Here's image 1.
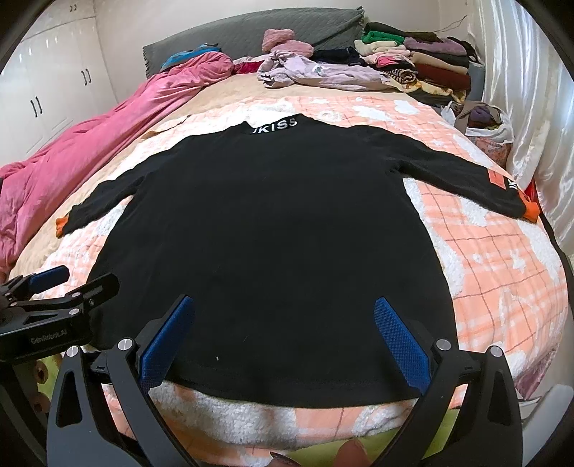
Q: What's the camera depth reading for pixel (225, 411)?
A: 5.1in.
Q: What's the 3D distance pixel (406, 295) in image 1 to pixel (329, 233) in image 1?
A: 3.9in.
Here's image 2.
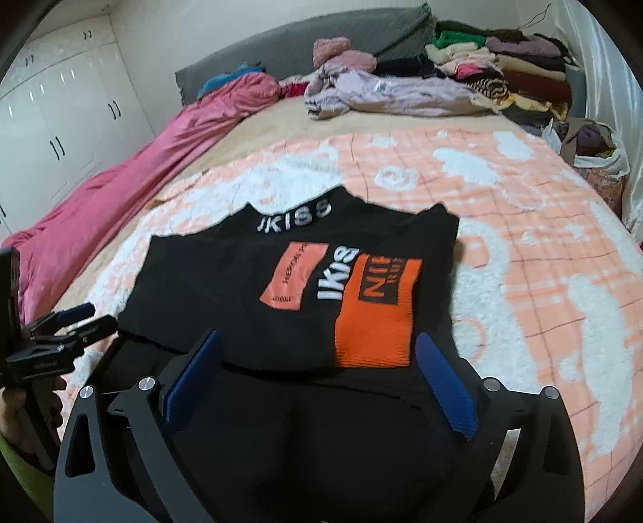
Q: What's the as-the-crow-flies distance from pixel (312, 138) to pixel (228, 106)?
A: 31.5in.
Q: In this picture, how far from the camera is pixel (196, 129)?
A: 31.1in.
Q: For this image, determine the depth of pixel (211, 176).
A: 21.3in.
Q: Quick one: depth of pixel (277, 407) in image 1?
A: 5.1in.
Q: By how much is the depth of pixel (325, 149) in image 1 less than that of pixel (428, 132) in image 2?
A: 4.5in.
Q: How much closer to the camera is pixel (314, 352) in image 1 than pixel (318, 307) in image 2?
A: 1.0in.
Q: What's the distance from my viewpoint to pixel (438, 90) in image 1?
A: 41.8in.
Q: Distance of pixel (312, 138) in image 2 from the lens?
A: 21.1in.
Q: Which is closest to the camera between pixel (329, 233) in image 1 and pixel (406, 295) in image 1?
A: Pixel (406, 295) in image 1.
